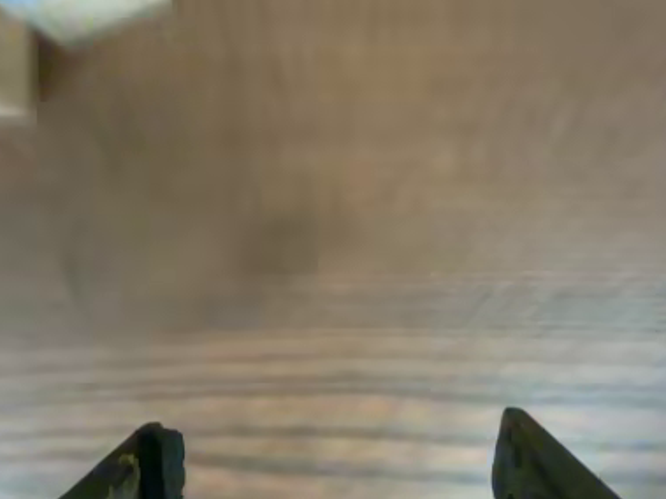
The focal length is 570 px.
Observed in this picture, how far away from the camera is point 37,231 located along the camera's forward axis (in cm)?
13.8

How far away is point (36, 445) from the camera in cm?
14.2

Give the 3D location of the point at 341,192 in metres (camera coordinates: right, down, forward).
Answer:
(0.002, -0.014, 0.139)

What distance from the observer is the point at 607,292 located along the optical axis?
144 mm

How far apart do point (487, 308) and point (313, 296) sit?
43mm

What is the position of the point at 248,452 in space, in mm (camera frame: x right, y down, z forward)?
(-21, 51, 144)

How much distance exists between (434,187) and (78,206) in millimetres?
87

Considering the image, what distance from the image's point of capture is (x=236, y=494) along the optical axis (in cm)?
14.4

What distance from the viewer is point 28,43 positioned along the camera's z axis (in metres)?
0.13

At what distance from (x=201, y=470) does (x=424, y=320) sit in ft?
0.22

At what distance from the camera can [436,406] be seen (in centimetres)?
14.4

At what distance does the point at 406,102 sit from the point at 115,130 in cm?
7.1

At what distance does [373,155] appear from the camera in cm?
13.9

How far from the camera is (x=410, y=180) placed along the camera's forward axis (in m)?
0.14

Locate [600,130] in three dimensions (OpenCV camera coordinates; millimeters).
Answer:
(65, -29, 140)

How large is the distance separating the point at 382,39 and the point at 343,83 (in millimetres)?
14

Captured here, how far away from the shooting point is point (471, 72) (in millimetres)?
138

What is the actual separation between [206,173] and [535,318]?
3.50 inches
